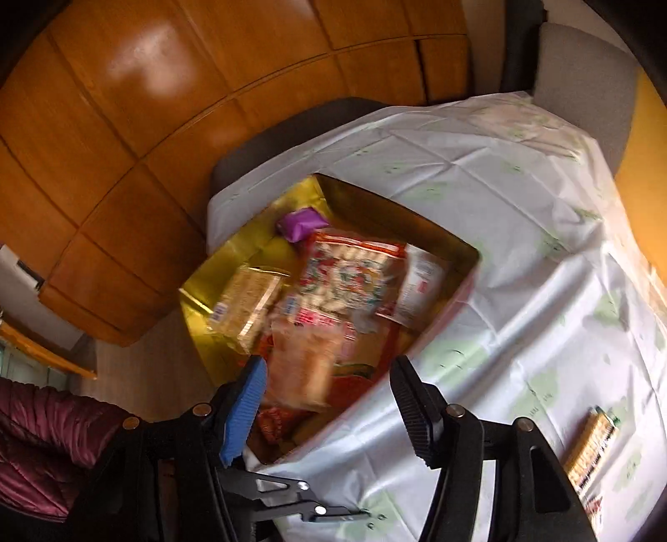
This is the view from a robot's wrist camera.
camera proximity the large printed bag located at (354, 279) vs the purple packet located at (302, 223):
The large printed bag.
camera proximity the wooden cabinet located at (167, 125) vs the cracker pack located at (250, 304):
The cracker pack.
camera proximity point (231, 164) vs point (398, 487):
Point (398, 487).
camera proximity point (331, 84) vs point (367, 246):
Point (367, 246).
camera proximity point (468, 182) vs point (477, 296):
Point (477, 296).
